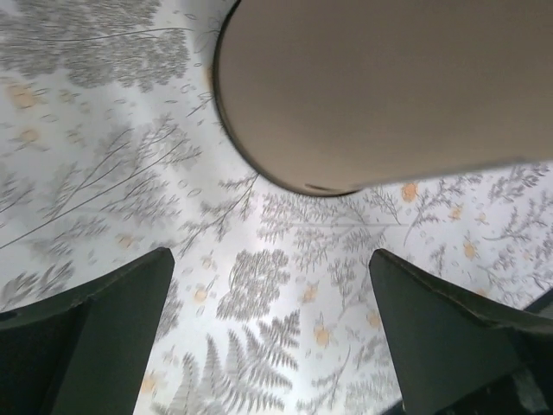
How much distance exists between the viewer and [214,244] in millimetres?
277

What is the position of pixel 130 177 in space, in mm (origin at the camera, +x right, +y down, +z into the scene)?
(-112, -26, 253)

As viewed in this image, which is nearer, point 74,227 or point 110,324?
point 110,324

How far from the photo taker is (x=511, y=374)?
0.06 metres

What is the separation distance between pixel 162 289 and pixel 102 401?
0.05 m

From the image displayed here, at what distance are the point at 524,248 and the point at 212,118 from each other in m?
0.40

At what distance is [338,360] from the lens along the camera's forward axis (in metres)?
0.32

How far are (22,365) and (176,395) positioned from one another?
0.24 meters

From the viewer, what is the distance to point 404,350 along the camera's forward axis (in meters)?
0.11

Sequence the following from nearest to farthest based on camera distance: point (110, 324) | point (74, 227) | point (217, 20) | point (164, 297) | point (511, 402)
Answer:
1. point (511, 402)
2. point (110, 324)
3. point (164, 297)
4. point (74, 227)
5. point (217, 20)

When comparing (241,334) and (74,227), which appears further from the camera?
(241,334)

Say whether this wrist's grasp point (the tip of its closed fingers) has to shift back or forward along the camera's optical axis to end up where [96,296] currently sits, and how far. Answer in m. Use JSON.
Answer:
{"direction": "back", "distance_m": 0.060}

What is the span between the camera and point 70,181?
0.24 m

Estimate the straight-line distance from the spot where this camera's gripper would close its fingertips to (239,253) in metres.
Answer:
0.14

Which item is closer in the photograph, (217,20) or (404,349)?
(404,349)

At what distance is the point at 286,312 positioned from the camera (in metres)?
0.30

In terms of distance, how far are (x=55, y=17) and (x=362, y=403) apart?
41.8cm

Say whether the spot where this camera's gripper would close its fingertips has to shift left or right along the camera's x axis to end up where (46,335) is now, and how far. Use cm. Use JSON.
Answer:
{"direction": "left", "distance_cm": 4.4}

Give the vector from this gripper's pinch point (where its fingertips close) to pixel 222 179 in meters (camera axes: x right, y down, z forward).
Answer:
(-0.042, -0.046, 0.127)

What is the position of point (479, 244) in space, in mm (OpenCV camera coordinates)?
(227, 36, 377)

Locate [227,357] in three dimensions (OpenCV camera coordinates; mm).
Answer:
(-43, 123, 284)

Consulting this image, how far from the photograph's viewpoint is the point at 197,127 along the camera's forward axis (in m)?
0.27

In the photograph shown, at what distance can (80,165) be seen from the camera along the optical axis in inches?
9.49

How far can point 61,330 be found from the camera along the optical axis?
0.240 feet

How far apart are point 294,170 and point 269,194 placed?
41 millimetres

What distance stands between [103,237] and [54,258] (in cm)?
3.5

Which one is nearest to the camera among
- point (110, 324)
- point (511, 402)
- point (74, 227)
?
point (511, 402)
